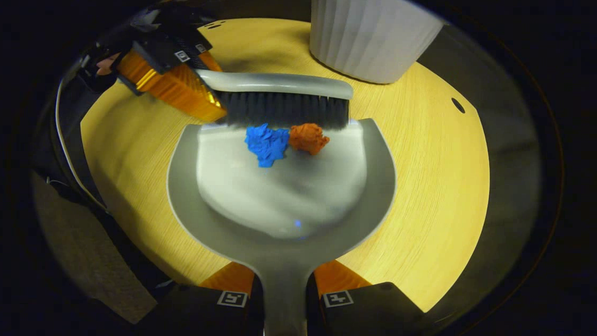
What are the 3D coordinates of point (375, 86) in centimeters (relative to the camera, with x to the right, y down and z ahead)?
(14.3, -17.0, 25.5)

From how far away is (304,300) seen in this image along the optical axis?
7.1 cm

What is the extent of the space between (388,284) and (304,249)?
0.078m

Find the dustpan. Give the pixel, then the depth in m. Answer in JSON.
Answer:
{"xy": [283, 236], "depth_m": 0.150}

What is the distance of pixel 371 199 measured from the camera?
151mm

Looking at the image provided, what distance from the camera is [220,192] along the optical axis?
6.26 inches

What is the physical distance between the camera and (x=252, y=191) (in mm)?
163

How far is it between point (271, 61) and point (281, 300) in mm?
375

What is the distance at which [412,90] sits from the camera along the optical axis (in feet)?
0.873

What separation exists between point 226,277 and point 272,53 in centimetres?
40.4

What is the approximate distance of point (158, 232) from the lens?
0.498ft

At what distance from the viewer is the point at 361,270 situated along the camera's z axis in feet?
0.515

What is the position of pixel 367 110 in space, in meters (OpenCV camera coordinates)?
(0.107, -0.100, 0.233)

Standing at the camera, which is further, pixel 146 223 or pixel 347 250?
pixel 146 223

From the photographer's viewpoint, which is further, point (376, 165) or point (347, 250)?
point (376, 165)

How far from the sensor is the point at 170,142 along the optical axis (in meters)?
0.197

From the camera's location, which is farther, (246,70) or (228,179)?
(246,70)

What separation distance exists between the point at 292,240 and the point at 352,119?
162 millimetres
